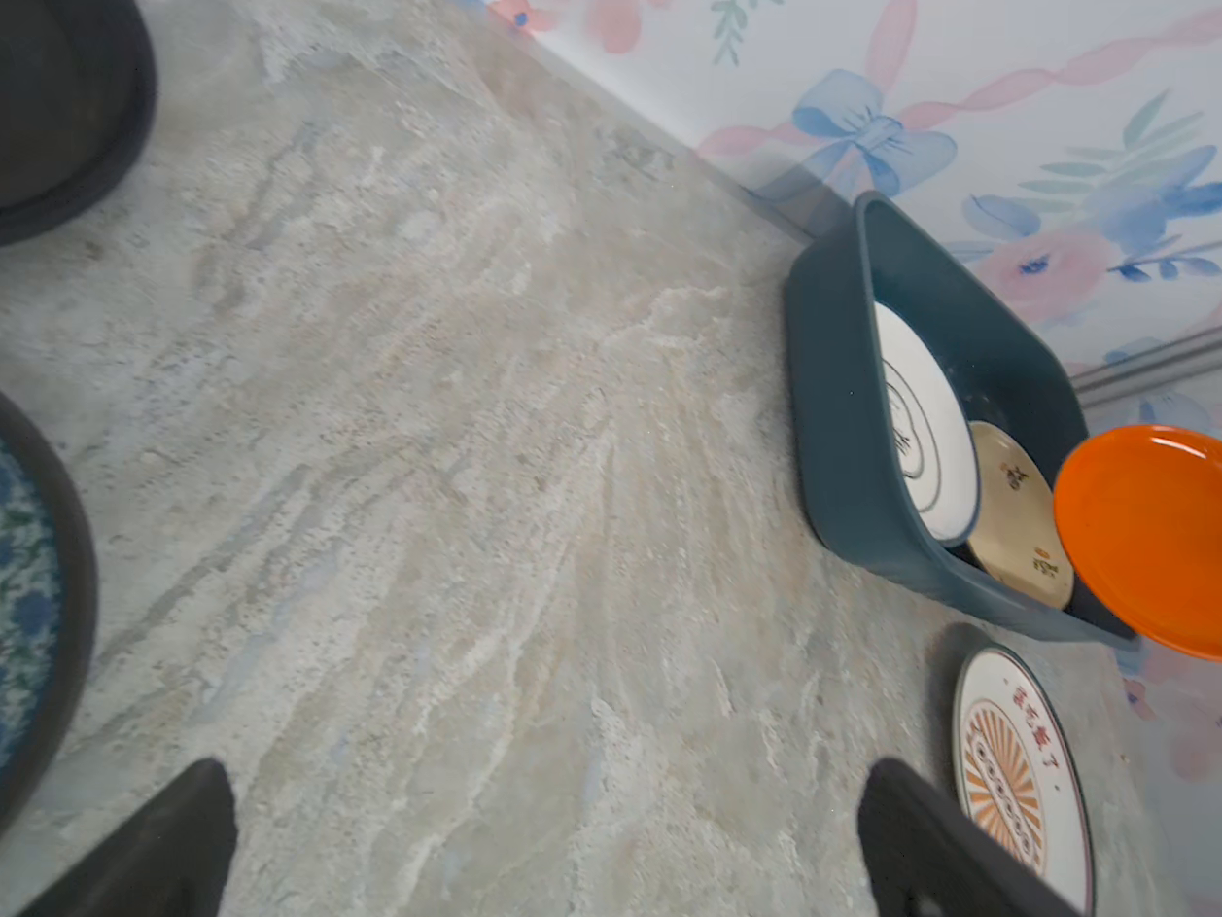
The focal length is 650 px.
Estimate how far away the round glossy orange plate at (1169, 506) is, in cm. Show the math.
True size ≈ 14.0 cm
Edges: (1165, 644), (1213, 438)
Size in the image = √((1213 - 1165)² + (644 - 438)²) = 212 px
Depth = focal length · true size / size in the image = 650 · 14.0 / 212 = 42.9 cm
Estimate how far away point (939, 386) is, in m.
0.52
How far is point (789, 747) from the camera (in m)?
0.34
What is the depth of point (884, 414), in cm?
35.9
